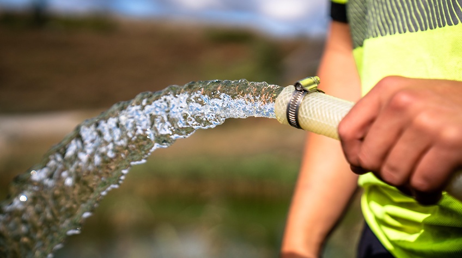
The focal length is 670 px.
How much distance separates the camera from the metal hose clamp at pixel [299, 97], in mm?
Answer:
542 mm
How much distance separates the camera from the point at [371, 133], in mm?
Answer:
478 mm
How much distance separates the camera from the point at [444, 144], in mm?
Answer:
444 mm
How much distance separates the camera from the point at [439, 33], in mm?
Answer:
640 mm
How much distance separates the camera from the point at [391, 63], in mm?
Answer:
696 mm
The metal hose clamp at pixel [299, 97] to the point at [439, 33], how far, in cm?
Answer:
19 cm
